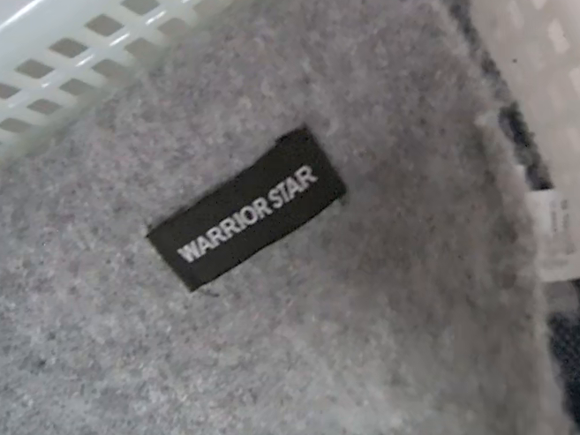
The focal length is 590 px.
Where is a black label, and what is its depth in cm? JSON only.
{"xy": [290, 185], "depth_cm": 14.1}
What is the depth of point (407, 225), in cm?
14.1
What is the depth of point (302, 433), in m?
0.152
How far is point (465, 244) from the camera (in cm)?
14.1
